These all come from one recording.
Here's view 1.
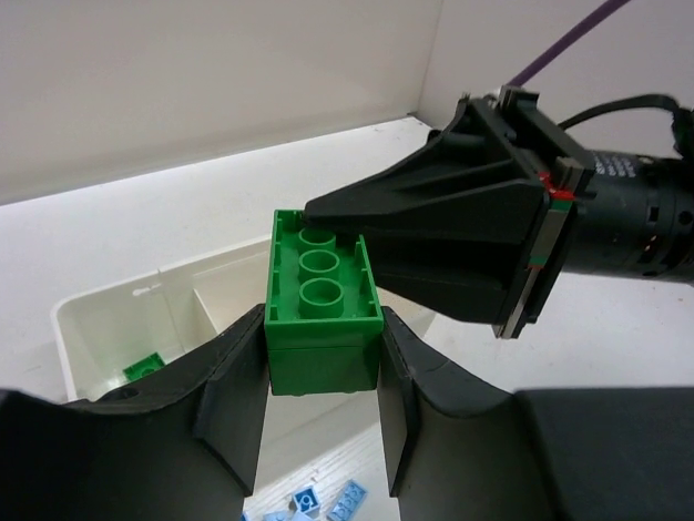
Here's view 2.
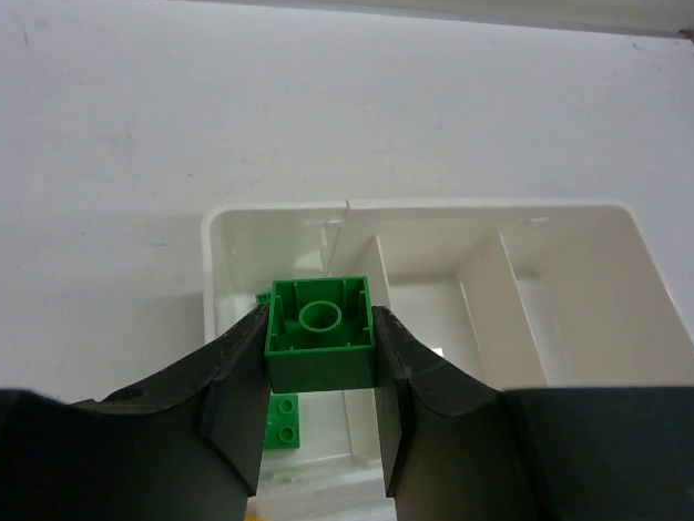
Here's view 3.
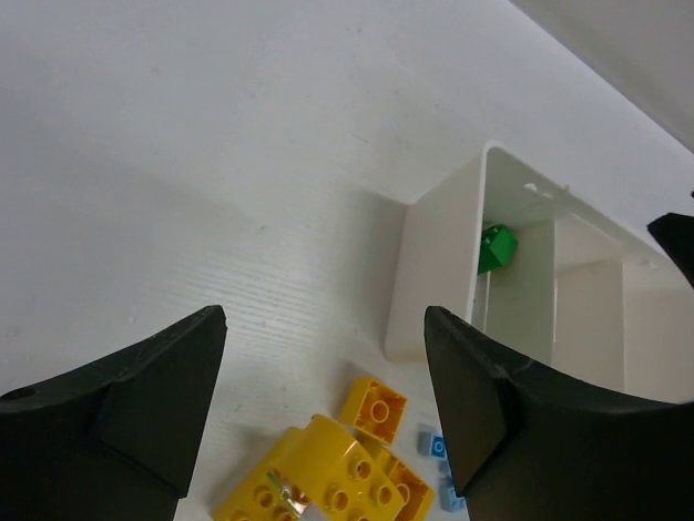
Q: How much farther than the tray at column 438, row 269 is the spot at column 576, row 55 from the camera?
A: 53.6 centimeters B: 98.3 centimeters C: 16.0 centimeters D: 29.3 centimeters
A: D
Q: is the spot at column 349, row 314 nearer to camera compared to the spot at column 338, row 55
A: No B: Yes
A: B
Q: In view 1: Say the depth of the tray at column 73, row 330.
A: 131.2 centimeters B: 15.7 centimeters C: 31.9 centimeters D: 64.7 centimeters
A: C
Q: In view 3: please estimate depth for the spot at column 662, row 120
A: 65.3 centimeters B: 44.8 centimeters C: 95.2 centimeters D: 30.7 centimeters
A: A
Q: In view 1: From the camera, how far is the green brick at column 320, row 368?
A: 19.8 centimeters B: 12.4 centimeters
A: B
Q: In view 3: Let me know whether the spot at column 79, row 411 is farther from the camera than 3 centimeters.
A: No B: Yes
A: B
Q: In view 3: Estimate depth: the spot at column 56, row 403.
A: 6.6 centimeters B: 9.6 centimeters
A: A
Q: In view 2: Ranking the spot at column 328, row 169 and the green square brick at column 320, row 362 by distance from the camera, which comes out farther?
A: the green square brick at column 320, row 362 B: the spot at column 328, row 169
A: B
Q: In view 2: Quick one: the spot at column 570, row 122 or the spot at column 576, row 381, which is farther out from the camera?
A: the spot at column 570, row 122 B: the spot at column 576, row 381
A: A
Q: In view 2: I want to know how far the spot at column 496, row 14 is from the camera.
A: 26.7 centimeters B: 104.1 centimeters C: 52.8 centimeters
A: C
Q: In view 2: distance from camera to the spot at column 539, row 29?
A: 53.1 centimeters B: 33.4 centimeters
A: A
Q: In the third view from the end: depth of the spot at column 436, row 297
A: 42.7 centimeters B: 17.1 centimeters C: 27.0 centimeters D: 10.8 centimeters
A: B
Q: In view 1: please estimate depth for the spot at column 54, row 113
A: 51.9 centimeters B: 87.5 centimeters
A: A
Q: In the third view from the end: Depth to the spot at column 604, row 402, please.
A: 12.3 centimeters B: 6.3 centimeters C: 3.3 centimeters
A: C
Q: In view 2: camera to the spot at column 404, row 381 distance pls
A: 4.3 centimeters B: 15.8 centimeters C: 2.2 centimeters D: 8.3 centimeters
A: D
